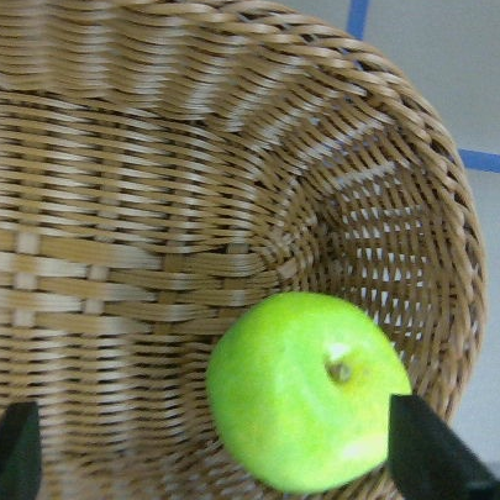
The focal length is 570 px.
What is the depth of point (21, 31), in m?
0.210
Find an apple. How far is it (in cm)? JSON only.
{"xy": [317, 358], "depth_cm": 23.2}
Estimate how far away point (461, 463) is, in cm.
11.1
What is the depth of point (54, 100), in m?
0.247
